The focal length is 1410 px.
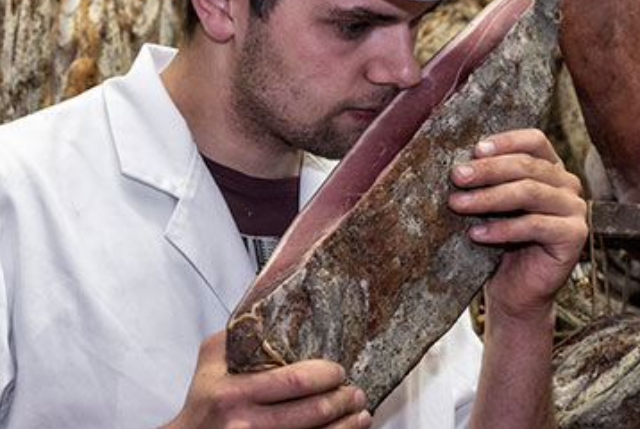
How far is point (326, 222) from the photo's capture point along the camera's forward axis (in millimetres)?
2016

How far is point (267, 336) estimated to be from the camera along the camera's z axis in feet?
5.60

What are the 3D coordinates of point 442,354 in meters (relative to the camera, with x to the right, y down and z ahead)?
(0.21, 0.24, 2.47)

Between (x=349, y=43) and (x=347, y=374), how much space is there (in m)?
0.49

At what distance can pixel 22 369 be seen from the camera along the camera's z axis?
204cm

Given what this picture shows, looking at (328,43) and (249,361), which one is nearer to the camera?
(249,361)

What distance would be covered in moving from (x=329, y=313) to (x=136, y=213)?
1.61ft

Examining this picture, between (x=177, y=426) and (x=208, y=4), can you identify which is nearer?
(x=177, y=426)

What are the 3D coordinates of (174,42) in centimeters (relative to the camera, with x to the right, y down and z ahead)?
(-62, -74, 608)

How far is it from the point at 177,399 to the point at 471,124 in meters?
0.59

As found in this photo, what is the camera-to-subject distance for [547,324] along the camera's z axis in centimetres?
221

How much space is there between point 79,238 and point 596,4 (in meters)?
1.62

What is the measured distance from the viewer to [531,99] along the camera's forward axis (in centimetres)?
201

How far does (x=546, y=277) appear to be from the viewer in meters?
2.10

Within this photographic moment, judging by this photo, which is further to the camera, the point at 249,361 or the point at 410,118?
the point at 410,118

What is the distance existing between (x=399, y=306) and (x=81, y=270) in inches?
19.0

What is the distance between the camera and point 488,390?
7.51 ft

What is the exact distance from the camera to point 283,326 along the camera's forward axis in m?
1.73

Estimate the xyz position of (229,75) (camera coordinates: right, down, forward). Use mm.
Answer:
(-142, -218, 2223)

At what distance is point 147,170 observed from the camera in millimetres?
2184

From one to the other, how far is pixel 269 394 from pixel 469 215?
0.47 metres
